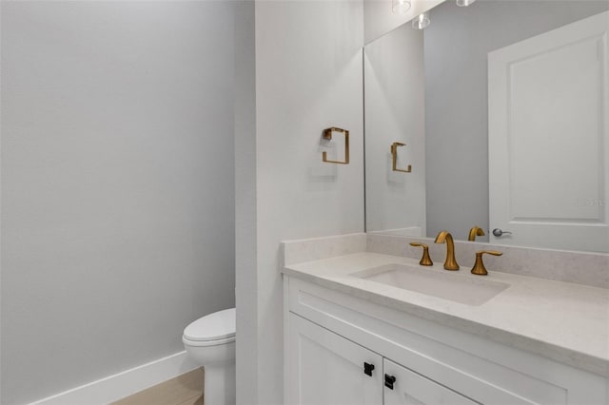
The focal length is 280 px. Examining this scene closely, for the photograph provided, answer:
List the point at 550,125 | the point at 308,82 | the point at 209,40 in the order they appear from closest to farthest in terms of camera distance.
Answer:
the point at 550,125
the point at 308,82
the point at 209,40

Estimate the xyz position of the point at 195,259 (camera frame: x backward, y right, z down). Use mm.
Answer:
(-2006, -771, 401)

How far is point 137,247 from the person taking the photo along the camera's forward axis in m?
1.76

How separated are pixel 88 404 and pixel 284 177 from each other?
168cm

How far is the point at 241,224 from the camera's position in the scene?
1.20 m

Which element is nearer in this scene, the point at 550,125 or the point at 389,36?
the point at 550,125

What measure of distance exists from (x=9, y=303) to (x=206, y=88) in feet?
5.39

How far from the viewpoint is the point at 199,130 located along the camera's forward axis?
2.02 m

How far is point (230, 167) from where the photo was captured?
7.16 feet

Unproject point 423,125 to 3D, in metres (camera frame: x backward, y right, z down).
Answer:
(-1.36, 0.57, -0.37)

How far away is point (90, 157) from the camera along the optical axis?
1597 millimetres

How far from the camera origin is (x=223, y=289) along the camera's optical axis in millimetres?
2152

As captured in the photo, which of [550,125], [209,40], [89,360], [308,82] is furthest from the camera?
[209,40]

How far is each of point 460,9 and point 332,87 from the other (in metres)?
0.61

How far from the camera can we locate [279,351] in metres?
1.19

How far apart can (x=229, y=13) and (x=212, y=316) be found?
217 cm

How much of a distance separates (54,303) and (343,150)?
67.2 inches

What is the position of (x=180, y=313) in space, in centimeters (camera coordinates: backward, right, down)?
(-194, -85, 76)

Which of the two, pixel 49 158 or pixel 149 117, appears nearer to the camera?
pixel 49 158

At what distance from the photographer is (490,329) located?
0.60m

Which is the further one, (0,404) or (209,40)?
(209,40)

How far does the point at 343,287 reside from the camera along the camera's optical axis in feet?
3.01

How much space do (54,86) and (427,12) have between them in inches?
74.8
